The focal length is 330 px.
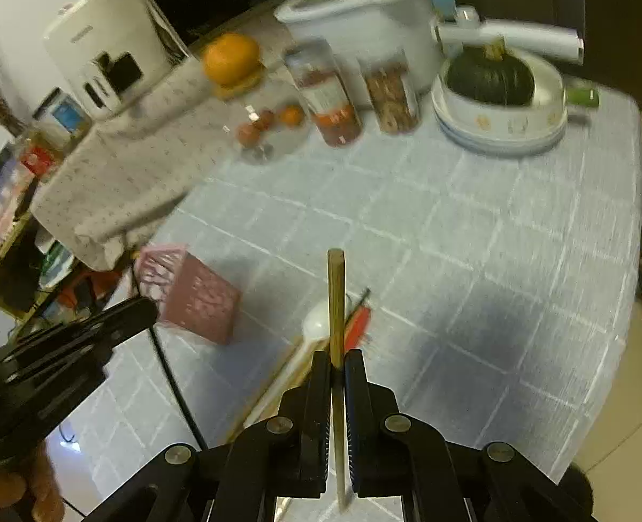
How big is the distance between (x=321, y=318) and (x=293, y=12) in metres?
0.398

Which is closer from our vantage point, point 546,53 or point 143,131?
point 546,53

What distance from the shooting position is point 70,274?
0.810 metres

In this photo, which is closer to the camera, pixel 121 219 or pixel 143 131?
pixel 143 131

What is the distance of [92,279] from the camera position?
843 mm

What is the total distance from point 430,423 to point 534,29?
0.470 metres

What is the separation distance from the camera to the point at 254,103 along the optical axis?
0.424 metres

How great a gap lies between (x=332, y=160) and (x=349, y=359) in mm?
358

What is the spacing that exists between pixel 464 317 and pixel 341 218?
6.91 inches

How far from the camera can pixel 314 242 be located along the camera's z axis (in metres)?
0.367

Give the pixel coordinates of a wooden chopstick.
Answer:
[336,301]

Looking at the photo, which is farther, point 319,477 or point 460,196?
point 460,196

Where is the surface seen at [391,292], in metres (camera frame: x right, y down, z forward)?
(0.066, 0.029, 0.302)

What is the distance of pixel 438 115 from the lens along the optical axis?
1.155 feet

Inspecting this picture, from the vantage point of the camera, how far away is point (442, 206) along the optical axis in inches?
12.86

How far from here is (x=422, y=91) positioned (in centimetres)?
42.2

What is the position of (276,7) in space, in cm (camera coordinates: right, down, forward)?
(-9.5, -50.5, 50.9)

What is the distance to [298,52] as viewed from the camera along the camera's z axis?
1.091ft
